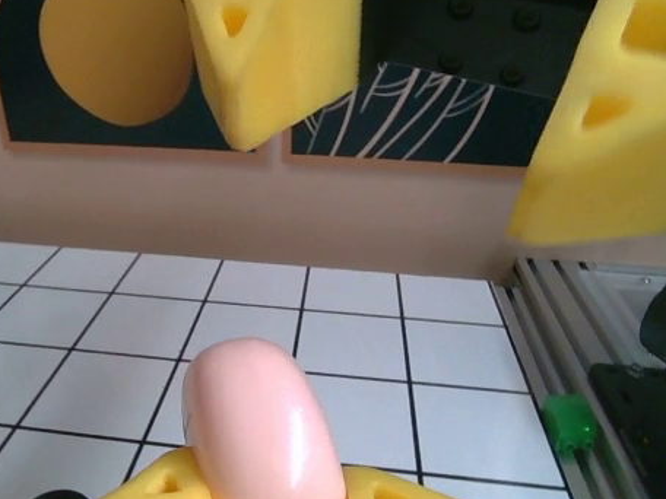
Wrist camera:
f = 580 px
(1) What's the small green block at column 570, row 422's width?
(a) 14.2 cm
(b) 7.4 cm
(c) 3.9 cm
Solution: c
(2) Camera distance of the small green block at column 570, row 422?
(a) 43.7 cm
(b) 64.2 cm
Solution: a
